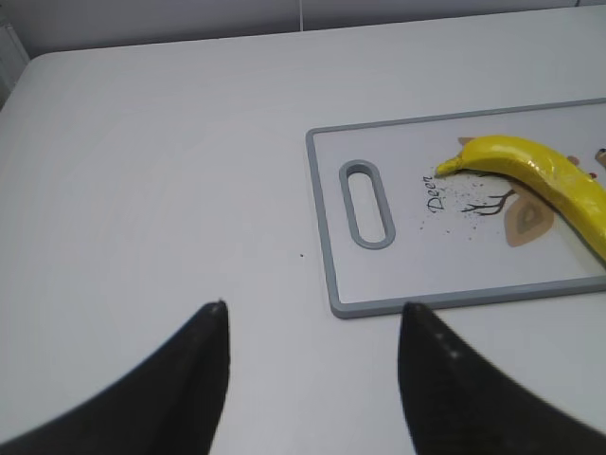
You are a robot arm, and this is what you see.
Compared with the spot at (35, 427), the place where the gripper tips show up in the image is higher.
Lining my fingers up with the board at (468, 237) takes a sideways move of 13.9 centimetres to the right.
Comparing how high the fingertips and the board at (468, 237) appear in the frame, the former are lower.
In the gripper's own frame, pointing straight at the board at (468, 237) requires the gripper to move down.
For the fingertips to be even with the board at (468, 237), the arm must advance 27.7 centimetres.
